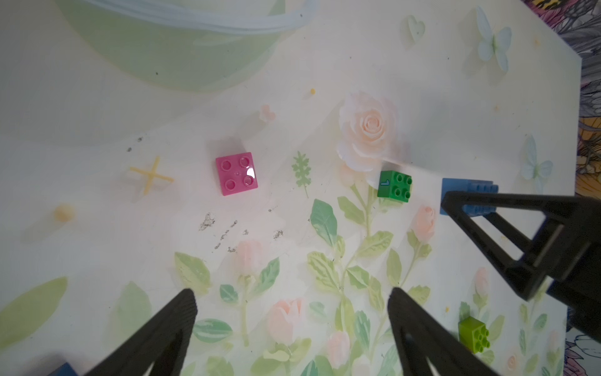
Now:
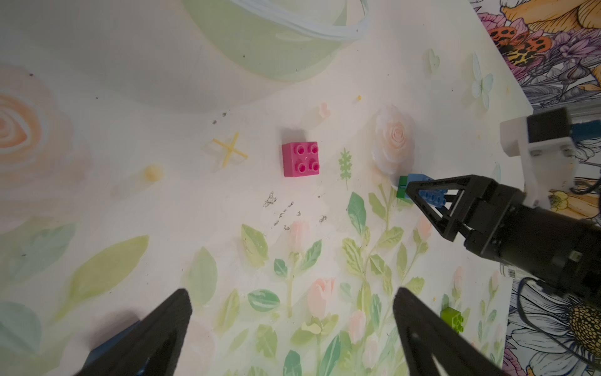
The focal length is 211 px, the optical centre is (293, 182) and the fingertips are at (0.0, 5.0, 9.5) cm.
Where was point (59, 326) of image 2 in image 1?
out of view
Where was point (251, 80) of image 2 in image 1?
[169, 98]
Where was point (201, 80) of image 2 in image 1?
[109, 109]
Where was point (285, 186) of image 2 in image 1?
[225, 204]
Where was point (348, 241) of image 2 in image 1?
[315, 255]
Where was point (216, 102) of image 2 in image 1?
[129, 128]
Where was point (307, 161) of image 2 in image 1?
[239, 176]
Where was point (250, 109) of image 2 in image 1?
[172, 128]
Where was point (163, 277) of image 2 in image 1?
[89, 317]
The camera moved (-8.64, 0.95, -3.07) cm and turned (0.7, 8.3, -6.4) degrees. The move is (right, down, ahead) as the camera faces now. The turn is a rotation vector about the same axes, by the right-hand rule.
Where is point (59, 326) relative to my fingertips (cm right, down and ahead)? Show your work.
In image 1: out of view, so can't triangulate
Depth by eye ≈ 13.9 cm
Right of the camera ≈ -15.5 cm
Down from the camera ≈ 9.0 cm
Offset = (right, down, depth) - fingertips = (-15.5, 9.0, 13.9) - (0.0, 5.0, 9.5) = (-15.5, 4.0, 4.4) cm
Would closing now pinch that exact spot? no
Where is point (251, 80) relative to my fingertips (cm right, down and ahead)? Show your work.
In image 1: (169, 98)
Lens distortion: small
Without the rotation = (169, 98) rotated by (-0.7, -8.3, 6.4) degrees = (136, 76)
Disparity in x = 136 - 251 = -115 px
Pixels from centre = 136 - 293 = -157 px
Depth = (focal length * move right - pixels from centre * move ahead) / disparity = (211 * (-8.64) - (-157) * (-3.07)) / (-115) = (-1823.04 - 481.99) / (-115) = -2305.03 / (-115) = 20.0 cm
Right of the camera ≈ -4.0 cm
Down from the camera ≈ -9.0 cm
Offset = (right, down, depth) - fingertips = (-4.0, -9.0, 20.0) - (0.0, 5.0, 9.5) = (-4.0, -14.0, 10.5) cm
Would closing now pinch that exact spot? no
